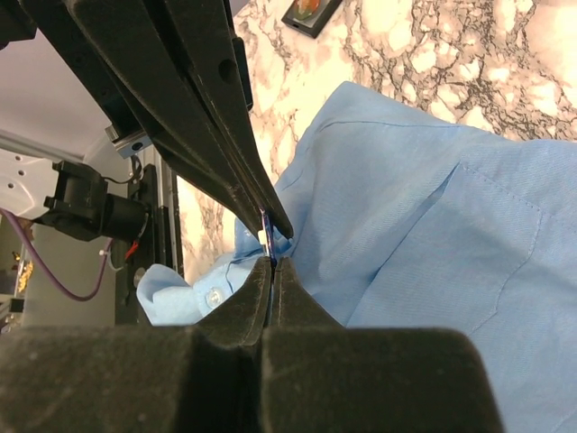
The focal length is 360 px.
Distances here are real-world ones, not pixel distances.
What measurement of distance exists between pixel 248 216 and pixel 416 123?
0.599 feet

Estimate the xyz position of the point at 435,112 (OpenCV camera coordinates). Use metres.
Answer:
(0.124, -0.091, 0.303)

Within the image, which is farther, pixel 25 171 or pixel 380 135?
pixel 25 171

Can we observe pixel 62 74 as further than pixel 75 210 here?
Yes

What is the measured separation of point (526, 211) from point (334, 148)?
0.442ft

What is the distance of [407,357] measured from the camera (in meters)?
0.032

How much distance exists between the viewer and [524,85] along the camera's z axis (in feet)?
0.869

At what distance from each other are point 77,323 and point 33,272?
286mm

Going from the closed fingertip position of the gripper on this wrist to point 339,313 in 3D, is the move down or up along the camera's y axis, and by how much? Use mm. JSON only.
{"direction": "down", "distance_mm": 50}

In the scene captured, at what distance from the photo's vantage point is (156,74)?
0.123 m

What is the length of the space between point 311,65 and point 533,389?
0.368 m

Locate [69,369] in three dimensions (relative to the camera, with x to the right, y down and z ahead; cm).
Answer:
(-2.0, 1.4, 3.2)

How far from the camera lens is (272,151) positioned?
415 millimetres

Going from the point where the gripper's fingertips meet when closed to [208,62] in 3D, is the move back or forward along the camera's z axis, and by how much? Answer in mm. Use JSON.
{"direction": "back", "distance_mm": 19}

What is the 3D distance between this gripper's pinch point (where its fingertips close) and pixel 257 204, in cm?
3.0

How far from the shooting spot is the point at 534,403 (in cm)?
19.8

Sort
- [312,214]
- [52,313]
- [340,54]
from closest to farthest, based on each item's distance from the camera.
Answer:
[312,214] < [340,54] < [52,313]

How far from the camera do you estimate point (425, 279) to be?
0.242m

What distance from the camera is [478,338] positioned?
0.219m

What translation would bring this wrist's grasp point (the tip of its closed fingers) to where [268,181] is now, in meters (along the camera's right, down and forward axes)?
(-0.004, -0.036, 0.011)

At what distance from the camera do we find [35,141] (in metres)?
0.724

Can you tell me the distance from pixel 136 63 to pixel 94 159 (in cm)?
73.3

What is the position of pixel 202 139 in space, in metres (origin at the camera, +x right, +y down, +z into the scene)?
(-0.036, -0.032, 0.142)

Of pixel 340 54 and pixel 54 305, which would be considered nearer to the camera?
pixel 340 54

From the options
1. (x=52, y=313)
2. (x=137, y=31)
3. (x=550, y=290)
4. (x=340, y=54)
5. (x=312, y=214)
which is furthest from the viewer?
(x=52, y=313)

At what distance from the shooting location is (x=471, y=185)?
9.56 inches

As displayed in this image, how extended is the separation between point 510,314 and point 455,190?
8.7cm
